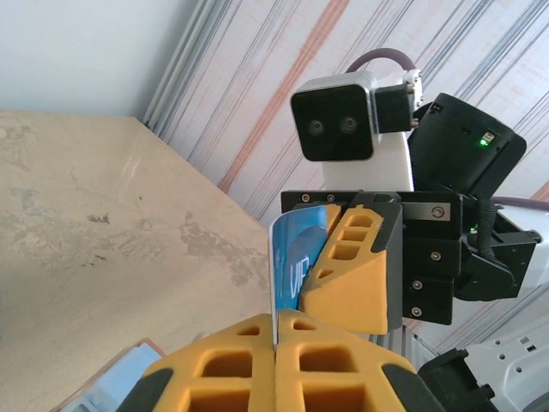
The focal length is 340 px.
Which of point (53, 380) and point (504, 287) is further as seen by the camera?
point (53, 380)

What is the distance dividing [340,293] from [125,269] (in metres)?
0.366

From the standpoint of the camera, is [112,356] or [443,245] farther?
[112,356]

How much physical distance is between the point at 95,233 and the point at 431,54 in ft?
2.119

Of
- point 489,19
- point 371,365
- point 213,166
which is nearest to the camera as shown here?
point 371,365

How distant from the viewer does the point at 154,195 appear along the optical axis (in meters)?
0.589

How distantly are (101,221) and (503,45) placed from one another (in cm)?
71.8

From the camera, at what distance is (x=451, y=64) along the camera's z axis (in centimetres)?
61.1

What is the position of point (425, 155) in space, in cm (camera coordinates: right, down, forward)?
(10.7, -3.3, 23.2)

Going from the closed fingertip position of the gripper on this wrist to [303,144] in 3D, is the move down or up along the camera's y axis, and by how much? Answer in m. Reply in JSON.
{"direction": "up", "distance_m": 0.068}

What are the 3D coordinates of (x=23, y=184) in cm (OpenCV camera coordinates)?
(-32.7, -2.6, 43.7)

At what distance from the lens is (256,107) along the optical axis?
76.4 cm

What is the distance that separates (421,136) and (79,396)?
347mm

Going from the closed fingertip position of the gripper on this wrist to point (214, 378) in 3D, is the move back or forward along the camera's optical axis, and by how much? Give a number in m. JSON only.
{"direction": "back", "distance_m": 0.034}

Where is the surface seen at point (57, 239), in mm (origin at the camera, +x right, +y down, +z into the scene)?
(-257, 42, 398)

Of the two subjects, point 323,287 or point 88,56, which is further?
point 88,56

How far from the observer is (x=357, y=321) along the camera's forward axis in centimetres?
12.8

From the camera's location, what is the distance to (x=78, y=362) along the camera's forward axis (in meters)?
0.303

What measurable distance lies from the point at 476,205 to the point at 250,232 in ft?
1.567

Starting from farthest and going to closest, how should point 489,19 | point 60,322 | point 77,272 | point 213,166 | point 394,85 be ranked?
point 213,166 > point 489,19 > point 77,272 > point 60,322 > point 394,85

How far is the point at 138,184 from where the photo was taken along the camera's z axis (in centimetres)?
58.8

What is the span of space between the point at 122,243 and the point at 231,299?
0.562 feet

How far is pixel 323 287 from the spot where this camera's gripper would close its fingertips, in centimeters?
3.4

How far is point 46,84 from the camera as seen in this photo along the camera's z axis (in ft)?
2.066

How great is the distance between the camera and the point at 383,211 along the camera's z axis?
0.159 m

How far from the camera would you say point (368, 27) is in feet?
2.132

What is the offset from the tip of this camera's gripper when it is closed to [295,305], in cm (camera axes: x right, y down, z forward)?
(0.8, 0.2, 2.5)
